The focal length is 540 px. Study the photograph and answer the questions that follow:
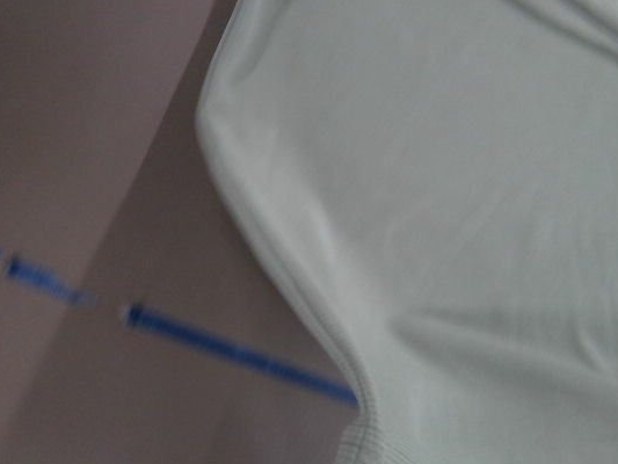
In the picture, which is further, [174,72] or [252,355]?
[252,355]

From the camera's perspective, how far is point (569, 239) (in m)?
0.392

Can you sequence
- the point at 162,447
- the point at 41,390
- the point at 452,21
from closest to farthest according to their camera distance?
the point at 41,390, the point at 162,447, the point at 452,21

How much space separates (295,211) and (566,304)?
220 millimetres

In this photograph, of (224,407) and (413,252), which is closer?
(224,407)

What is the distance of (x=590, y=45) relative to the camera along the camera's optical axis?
37.9cm

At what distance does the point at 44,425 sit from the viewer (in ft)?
0.990

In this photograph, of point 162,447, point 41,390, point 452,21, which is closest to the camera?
point 41,390

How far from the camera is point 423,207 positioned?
0.353 meters

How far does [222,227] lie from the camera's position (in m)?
0.317

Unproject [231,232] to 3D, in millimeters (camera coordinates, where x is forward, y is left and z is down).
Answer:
(318, 46, 0)

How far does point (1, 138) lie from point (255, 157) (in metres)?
0.132

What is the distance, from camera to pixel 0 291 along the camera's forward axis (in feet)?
0.945

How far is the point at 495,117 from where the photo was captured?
363 millimetres

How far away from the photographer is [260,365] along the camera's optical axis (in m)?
0.334

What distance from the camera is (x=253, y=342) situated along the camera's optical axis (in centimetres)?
33.1

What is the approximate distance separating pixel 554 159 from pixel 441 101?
0.327 ft

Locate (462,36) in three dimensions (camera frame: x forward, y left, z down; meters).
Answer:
(0.349, -0.099, -0.127)

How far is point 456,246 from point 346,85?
13.0 cm

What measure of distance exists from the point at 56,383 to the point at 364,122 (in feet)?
0.769

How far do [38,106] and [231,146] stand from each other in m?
0.101

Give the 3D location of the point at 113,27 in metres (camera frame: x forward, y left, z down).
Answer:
(0.290, 0.104, -0.109)

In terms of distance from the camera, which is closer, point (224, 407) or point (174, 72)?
point (174, 72)
